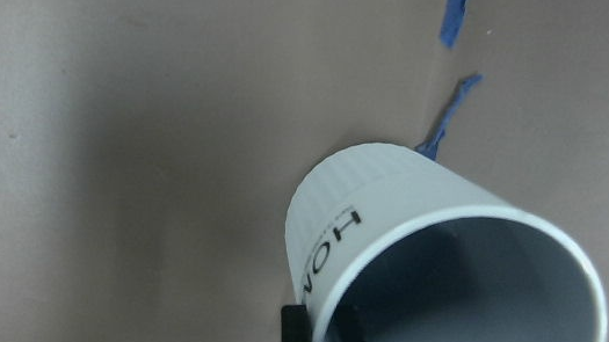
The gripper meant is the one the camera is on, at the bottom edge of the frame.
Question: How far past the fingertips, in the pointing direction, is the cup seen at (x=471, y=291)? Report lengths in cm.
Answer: 4.3

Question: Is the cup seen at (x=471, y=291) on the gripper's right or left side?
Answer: right

